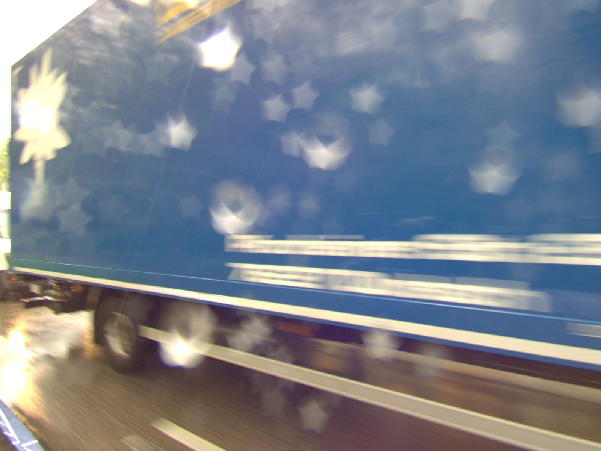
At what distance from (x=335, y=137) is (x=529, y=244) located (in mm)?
1102

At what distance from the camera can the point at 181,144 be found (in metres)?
3.02

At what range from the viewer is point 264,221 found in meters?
2.48

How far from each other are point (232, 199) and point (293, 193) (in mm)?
589

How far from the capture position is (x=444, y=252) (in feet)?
6.07

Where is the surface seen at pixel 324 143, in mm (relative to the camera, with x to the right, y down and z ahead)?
(139, -471, 2200)

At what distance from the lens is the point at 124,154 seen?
140 inches

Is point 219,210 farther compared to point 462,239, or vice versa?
point 219,210

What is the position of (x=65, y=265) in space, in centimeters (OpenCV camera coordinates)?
(-280, 46, 444)

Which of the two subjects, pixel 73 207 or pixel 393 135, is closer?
pixel 393 135

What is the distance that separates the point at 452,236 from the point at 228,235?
1.51m

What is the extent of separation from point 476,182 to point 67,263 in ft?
14.2

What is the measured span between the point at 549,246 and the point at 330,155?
116 centimetres

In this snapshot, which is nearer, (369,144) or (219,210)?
(369,144)

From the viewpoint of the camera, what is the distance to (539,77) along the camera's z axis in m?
1.62

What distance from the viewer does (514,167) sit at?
1.66 metres

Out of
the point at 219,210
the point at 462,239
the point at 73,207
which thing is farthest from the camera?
the point at 73,207

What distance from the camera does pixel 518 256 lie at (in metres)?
1.69

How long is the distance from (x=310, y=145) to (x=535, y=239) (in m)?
1.26

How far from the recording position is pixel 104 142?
3.77m

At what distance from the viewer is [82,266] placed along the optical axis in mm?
4107

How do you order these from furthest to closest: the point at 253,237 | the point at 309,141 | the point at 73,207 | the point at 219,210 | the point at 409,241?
the point at 73,207, the point at 219,210, the point at 253,237, the point at 309,141, the point at 409,241

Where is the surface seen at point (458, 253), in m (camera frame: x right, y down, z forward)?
(0.75, 0.13, 1.80)
